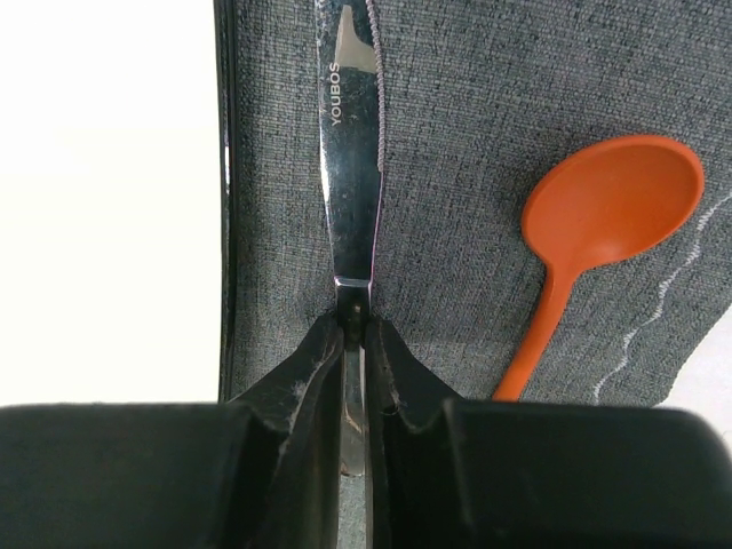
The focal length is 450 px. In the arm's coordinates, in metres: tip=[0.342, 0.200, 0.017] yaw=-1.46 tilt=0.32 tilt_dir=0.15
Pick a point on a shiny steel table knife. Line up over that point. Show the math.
Shiny steel table knife: pixel (349, 170)
Spot straight below the gripper: (355, 327)
Gap right in the image ≈ -0.001 m
Gap up in the image ≈ 0.054 m
Image right, in the arm's axes = (cos(yaw), sin(yaw)) = (cos(-1.46), sin(-1.46)) = (0.111, -0.994)
Image up, in the arm's axes = (-sin(yaw), cos(yaw)) = (0.994, 0.111)
Move = gap right · image right + gap up · image up = -0.001 · (0.111, -0.994) + 0.054 · (0.994, 0.111) = (0.054, 0.007) m
Target = tip + move = (0.342, 0.200) + (0.054, 0.007) = (0.396, 0.207) m
Length of the move = √(0.054² + 0.007²) = 0.054 m
Lined up before the move (within 0.02 m)? 0.054 ≥ 0.02, so no
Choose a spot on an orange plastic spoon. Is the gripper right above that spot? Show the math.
Orange plastic spoon: pixel (606, 207)
Spot straight below the gripper: (355, 327)
Gap right in the image ≈ 0.065 m
Gap up in the image ≈ 0.049 m
Image right, in the arm's axes = (cos(yaw), sin(yaw)) = (cos(-1.46), sin(-1.46)) = (0.111, -0.994)
Image up, in the arm's axes = (-sin(yaw), cos(yaw)) = (0.994, 0.111)
Move = gap right · image right + gap up · image up = 0.065 · (0.111, -0.994) + 0.049 · (0.994, 0.111) = (0.056, -0.059) m
Target = tip + move = (0.342, 0.200) + (0.056, -0.059) = (0.398, 0.141) m
Length of the move = √(0.056² + (-0.059)²) = 0.081 m
Lined up (within 0.02 m)? 0.081 ≥ 0.02, so no
